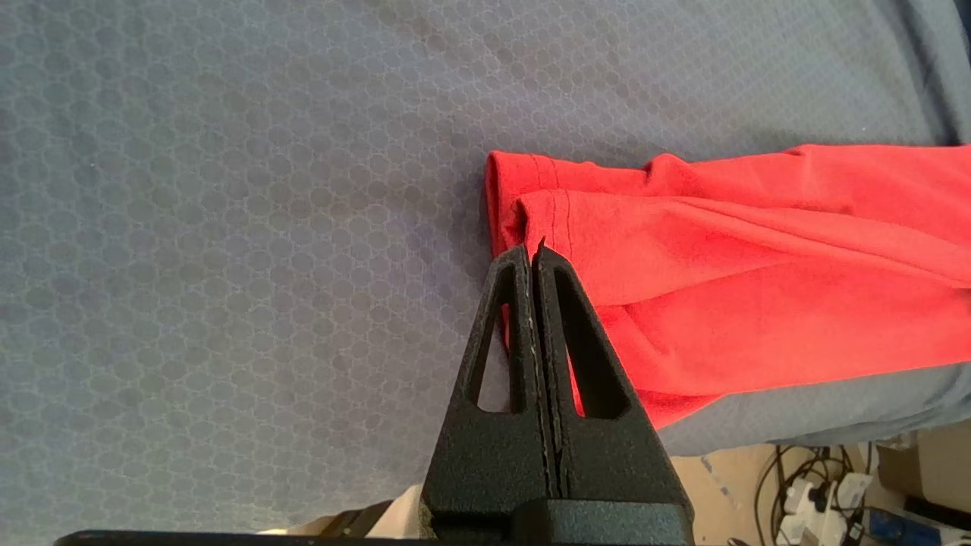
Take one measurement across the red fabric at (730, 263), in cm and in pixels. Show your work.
Physical size: about 11.9 cm
Edge pixels: (728, 159), (733, 392)
Size in the image = sqrt((733 - 728)^2 + (392 - 159)^2) = 233 px
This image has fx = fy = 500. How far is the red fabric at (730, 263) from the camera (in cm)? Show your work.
Distance from the camera = focal length * physical size / size in the image = 500 * 11.9 / 233 = 25.5 cm
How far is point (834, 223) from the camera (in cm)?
24.5
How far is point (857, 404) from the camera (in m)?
0.36
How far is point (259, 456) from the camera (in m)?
0.18
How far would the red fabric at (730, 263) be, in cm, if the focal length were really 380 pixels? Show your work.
Distance from the camera = focal length * physical size / size in the image = 380 * 11.9 / 233 = 19.4 cm
